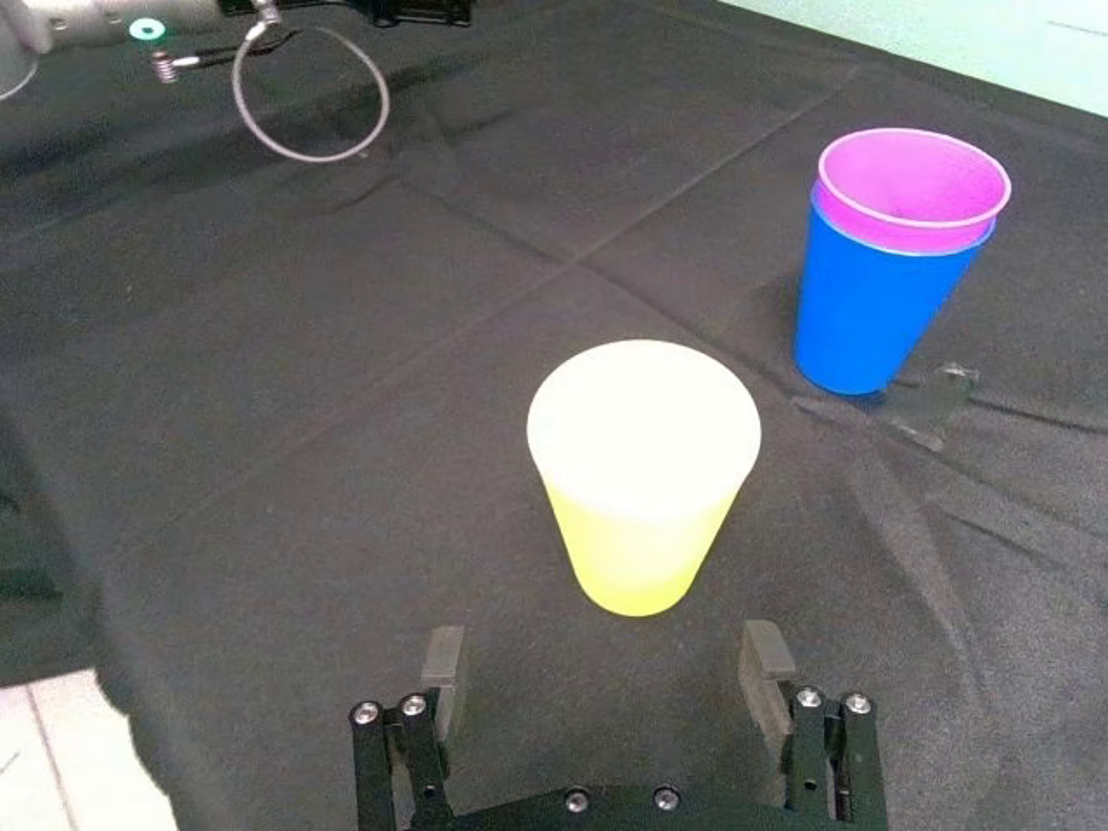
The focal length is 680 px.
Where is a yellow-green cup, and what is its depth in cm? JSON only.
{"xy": [663, 483], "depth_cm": 17.8}
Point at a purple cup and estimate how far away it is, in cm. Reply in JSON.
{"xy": [918, 191], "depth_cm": 26.9}
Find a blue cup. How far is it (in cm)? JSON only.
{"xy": [871, 298], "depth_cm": 25.2}
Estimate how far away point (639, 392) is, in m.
0.21
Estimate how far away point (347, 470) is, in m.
0.29
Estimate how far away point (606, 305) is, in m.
0.34
